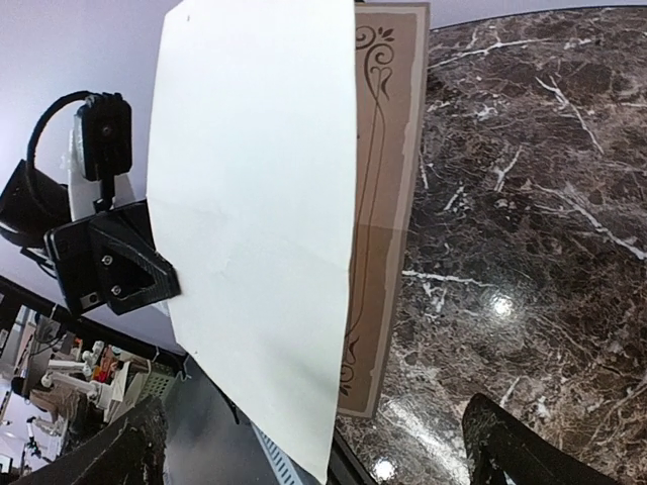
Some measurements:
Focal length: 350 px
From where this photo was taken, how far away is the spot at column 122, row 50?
about 56.1 cm
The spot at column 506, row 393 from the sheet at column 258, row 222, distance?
about 27.9 cm
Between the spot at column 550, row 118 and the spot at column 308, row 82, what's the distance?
about 40.0 cm
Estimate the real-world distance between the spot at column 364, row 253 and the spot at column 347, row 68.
about 6.8 cm
